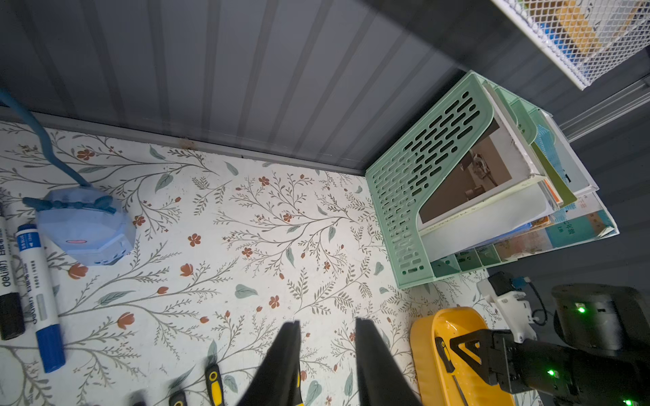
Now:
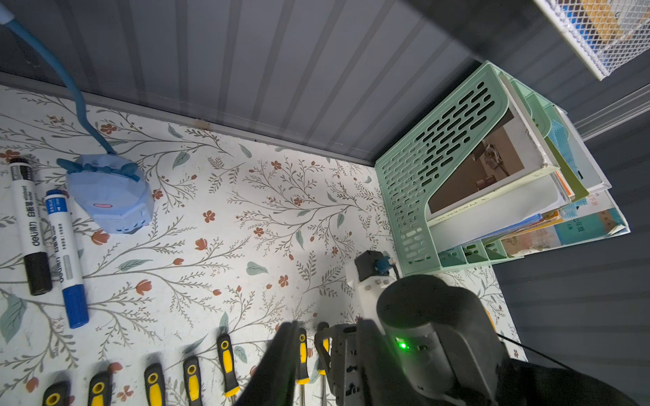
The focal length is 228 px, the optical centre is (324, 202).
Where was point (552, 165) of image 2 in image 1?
[539, 174]
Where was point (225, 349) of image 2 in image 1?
[214, 381]
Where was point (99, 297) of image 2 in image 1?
[77, 335]
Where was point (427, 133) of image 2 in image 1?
[415, 142]
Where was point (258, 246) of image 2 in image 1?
[247, 267]
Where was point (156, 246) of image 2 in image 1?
[138, 275]
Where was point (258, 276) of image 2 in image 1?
[247, 299]
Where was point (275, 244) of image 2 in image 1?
[265, 263]
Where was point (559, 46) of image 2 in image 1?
[540, 53]
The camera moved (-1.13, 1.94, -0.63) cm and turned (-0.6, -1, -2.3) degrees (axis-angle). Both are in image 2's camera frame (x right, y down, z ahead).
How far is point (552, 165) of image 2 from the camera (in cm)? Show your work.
Same point in image 1: (539, 174)
Lens distortion: small
Without the rotation = (539, 174) rotated by (0.6, 1, 2.3) degrees = (548, 180)
Parallax in y = 180 - 165 = 15 px
Pixels from centre = 180 - 202 = -22 px
Depth = (focal length · move down - pixels from centre · move ahead) / parallax = (228 · 1.94 - (-22) · (-0.63)) / 15 = (442.32 - 13.86) / 15 = 428.46 / 15 = 28.6 cm
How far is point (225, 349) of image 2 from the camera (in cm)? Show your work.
Same point in image 1: (214, 381)
Lens distortion: small, but non-square pixels can throw off triangulation
Estimated depth ≈ 26.9 cm
